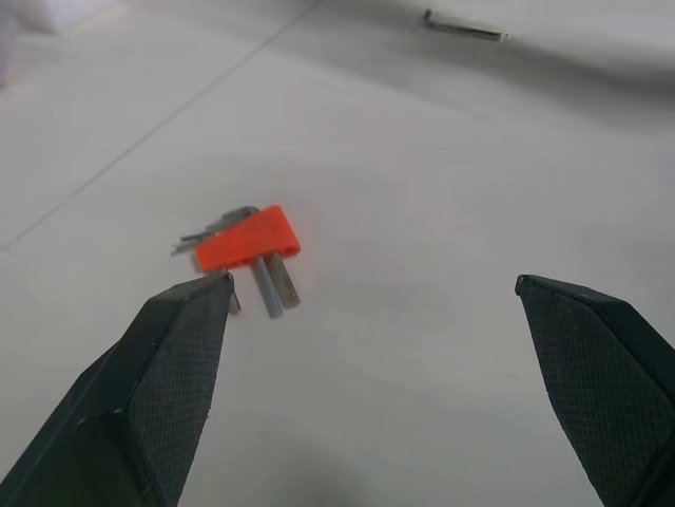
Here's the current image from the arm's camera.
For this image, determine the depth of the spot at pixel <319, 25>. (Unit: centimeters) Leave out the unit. 35.5
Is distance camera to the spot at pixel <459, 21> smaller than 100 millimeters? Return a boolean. false
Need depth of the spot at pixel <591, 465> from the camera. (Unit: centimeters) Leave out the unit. 7.3
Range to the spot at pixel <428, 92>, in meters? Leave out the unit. 0.294
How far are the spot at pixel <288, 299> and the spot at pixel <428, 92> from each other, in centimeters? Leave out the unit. 19.2
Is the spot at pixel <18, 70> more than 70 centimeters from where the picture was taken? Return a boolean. false
